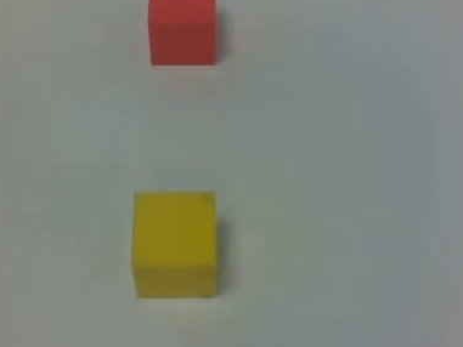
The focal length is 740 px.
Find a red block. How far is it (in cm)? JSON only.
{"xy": [184, 16], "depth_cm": 43.1}
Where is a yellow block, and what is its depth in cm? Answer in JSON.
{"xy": [176, 243], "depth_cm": 35.0}
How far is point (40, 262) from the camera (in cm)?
38.4
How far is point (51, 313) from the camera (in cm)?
36.7
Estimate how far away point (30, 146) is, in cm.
42.7
